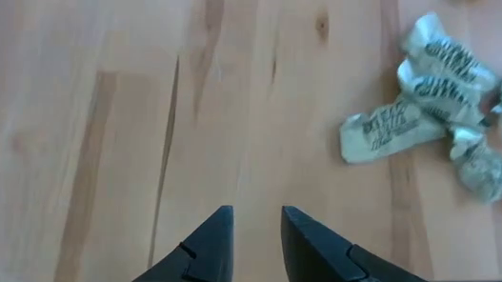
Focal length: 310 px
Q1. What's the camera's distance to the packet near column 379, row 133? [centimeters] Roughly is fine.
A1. 16

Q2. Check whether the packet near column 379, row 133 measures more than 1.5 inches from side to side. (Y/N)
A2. N.

